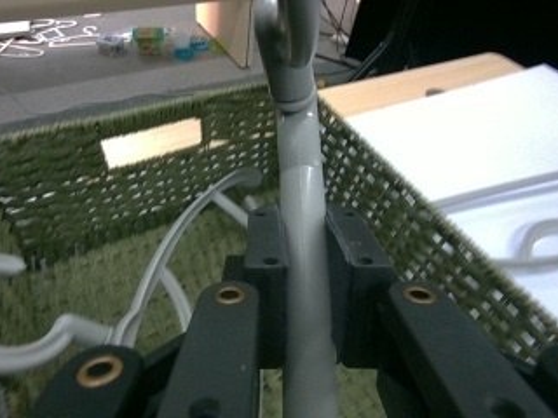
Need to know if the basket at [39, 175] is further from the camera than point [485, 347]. yes
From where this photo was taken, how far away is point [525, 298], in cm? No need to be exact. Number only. 21
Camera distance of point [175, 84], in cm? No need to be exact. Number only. 168
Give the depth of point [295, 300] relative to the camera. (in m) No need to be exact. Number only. 0.09
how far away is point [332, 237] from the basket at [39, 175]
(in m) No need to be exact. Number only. 0.25
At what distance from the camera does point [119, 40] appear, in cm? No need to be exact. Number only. 181
